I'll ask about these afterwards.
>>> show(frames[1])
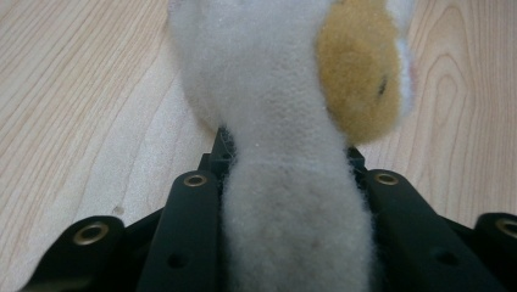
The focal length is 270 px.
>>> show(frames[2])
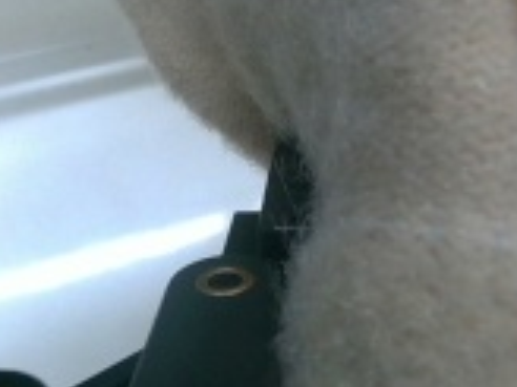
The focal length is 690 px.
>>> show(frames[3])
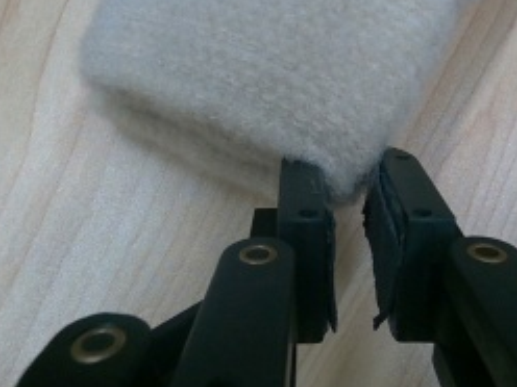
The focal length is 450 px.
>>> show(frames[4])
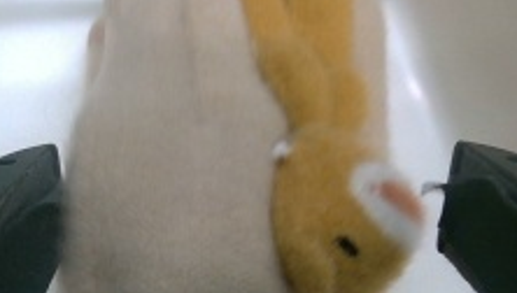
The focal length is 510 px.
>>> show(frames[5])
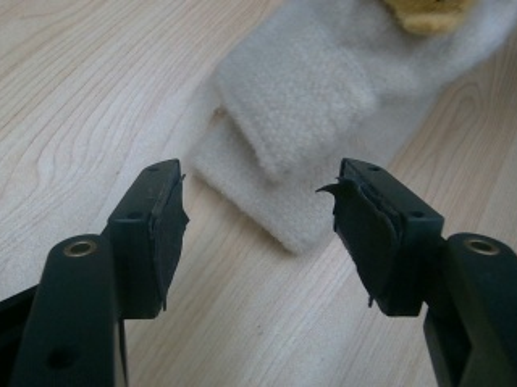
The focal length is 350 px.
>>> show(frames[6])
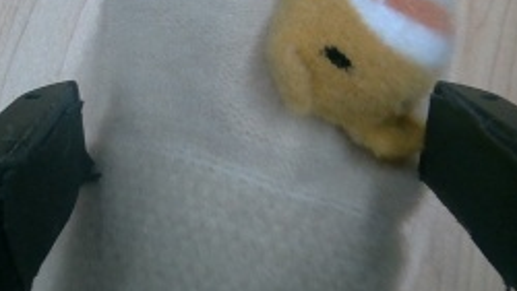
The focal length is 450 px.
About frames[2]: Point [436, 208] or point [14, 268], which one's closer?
point [436, 208]

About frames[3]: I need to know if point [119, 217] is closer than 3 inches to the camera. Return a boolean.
false

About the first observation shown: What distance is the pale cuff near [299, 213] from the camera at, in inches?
approx. 2.5 inches

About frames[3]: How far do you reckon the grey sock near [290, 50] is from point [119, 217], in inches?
approx. 2.5 inches

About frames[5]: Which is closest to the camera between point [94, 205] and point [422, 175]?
point [94, 205]

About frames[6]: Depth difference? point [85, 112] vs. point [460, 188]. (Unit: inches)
approx. 1.0 inches

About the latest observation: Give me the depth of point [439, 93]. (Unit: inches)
approx. 3.8 inches

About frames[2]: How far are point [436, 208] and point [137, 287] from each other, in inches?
approx. 6.9 inches

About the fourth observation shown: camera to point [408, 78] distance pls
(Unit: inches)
approx. 8.1 inches

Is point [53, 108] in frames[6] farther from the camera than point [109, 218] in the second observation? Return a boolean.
false

